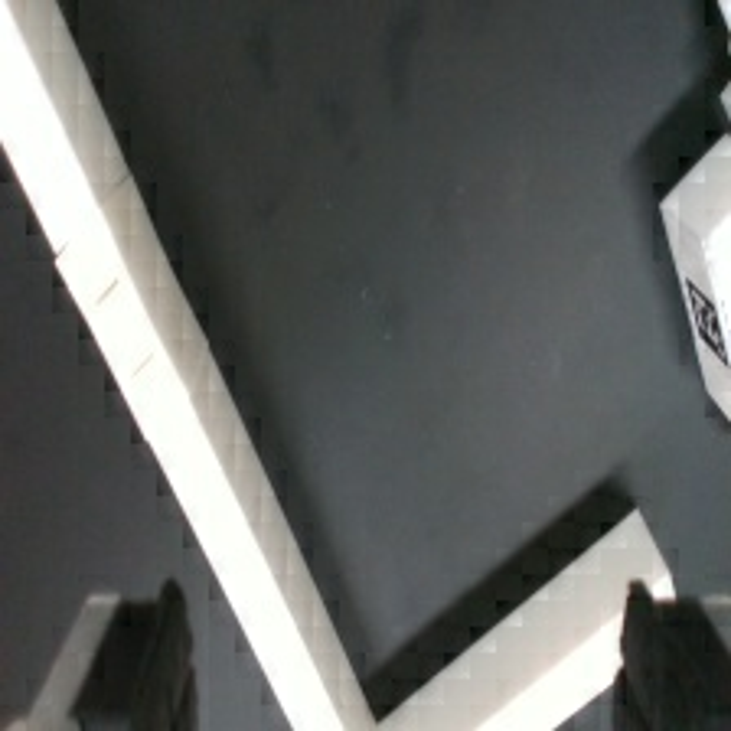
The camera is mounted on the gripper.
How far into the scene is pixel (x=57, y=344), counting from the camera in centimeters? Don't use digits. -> Twenty-three centimetres.
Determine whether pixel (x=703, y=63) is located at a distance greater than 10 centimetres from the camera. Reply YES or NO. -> YES.
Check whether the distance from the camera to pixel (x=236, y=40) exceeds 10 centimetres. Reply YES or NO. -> YES.
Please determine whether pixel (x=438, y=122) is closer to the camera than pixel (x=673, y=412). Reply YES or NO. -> YES.
